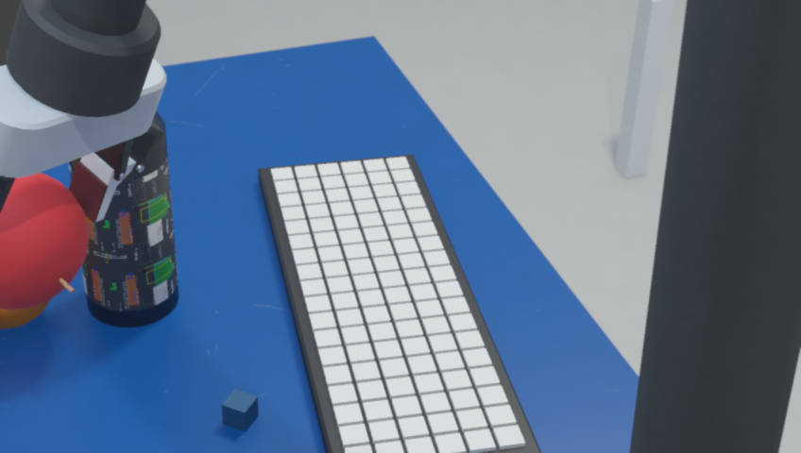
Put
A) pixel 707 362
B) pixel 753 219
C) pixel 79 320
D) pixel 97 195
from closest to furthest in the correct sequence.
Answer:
1. pixel 753 219
2. pixel 707 362
3. pixel 97 195
4. pixel 79 320

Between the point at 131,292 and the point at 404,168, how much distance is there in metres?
0.27

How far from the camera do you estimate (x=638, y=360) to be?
2.17 metres

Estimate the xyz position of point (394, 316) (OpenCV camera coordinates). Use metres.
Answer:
(-0.004, 0.063, 0.926)

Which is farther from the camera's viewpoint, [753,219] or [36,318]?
[36,318]

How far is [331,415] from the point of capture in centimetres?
84.7

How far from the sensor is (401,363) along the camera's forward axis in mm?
886

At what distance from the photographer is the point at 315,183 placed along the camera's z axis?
106.1 centimetres

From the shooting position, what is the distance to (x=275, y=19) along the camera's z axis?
314.2 centimetres

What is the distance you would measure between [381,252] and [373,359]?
120 millimetres

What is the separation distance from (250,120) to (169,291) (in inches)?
10.77

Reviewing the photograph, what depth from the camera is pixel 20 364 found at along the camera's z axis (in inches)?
35.37

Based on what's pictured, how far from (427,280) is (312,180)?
156mm

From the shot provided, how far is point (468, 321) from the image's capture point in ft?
3.03

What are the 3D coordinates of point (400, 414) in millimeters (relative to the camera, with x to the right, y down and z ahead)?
(0, 119, 846)

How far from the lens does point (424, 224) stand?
1.02m

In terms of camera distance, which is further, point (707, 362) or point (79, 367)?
point (79, 367)

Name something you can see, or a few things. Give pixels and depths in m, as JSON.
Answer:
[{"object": "cube", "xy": [240, 410], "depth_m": 0.845}]
